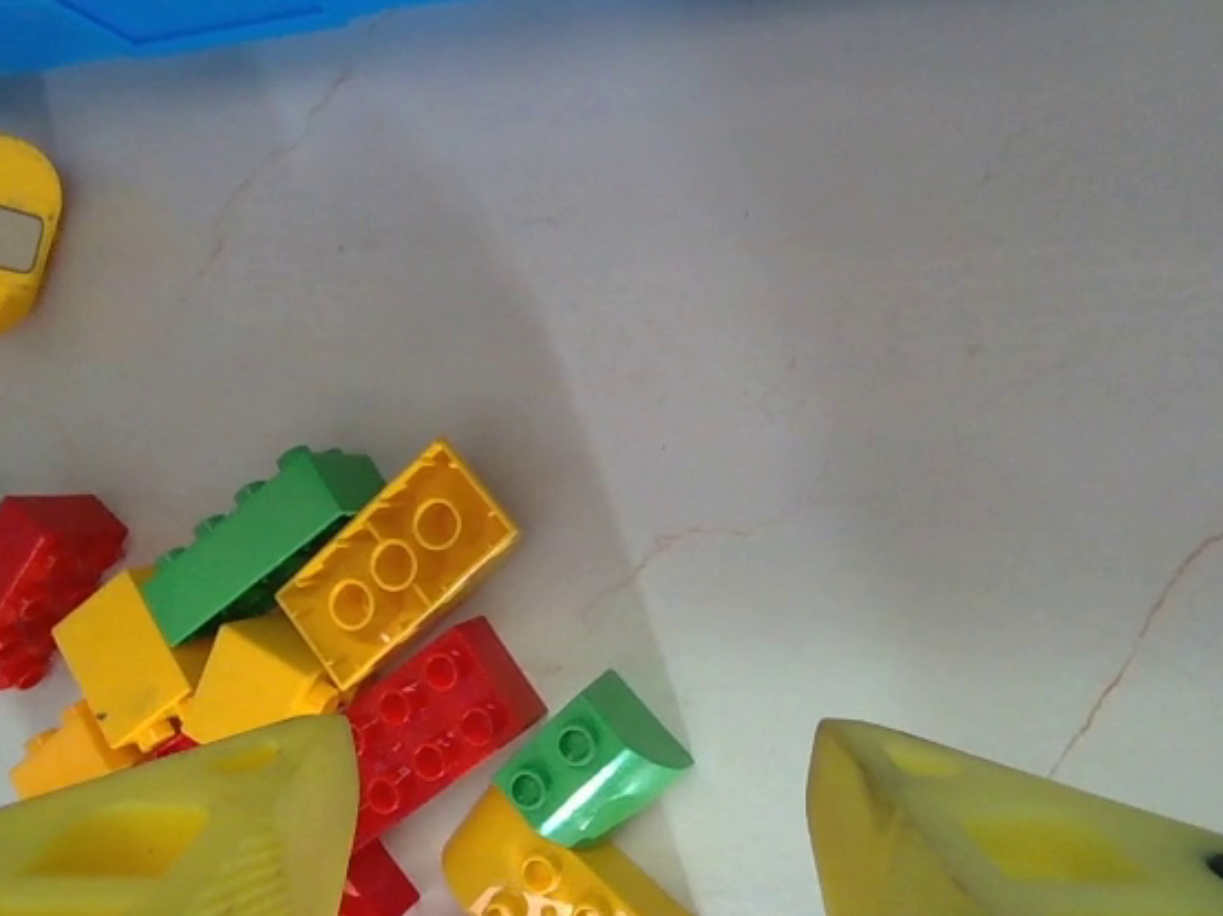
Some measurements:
Prompt: From the camera's viewpoint, would 'go left of the yellow brick at (396, 566)' be a good hint for finding the small green brick at (588, 762)?
Response: no

Prompt: If the camera pans steadily, which direction, right or left, keeps the yellow brick at (396, 566) in view the longest?
Response: left

